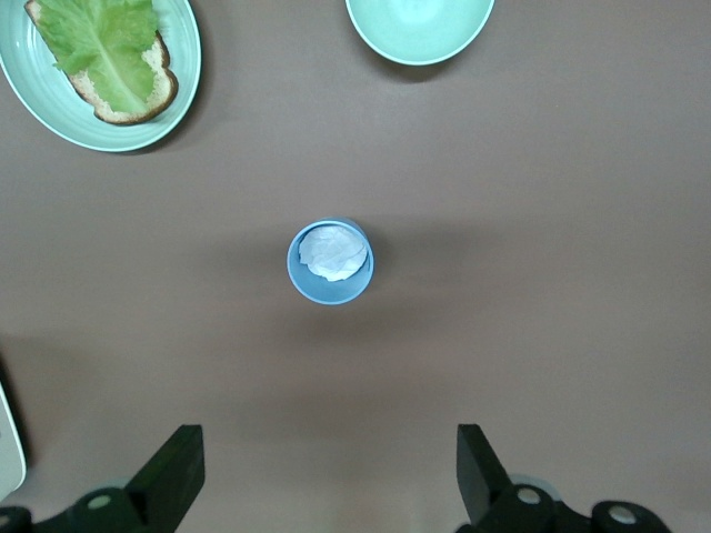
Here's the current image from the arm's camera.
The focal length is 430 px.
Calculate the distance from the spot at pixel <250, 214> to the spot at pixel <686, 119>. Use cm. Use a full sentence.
The distance of the spot at pixel <250, 214> from the spot at pixel <686, 119> is about 47.9 centimeters.
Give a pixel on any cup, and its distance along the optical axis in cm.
<331, 263>, 44.7 centimeters
